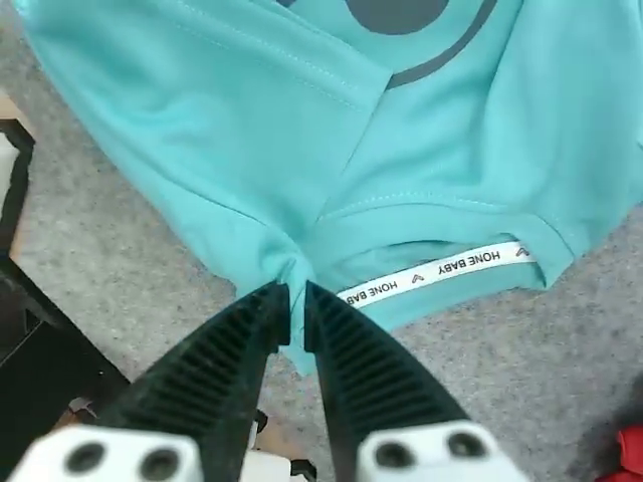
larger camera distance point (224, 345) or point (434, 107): point (434, 107)
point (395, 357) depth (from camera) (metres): 0.100
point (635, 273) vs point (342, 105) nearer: point (342, 105)
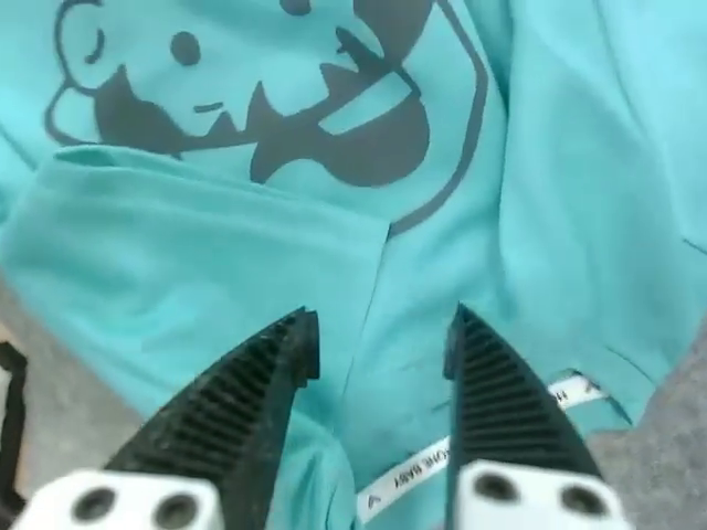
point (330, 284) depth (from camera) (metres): 0.177
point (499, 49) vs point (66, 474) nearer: point (499, 49)
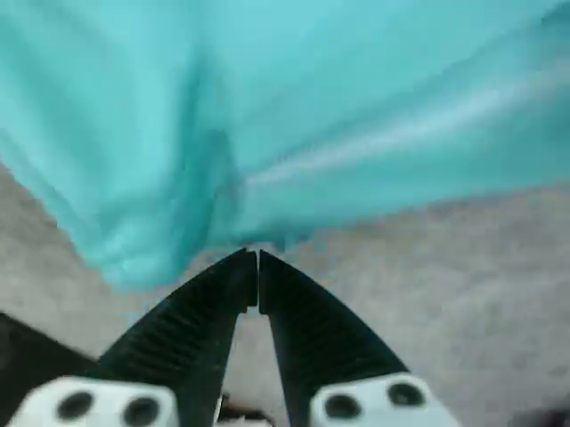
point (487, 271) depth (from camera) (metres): 0.151
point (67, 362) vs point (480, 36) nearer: point (480, 36)
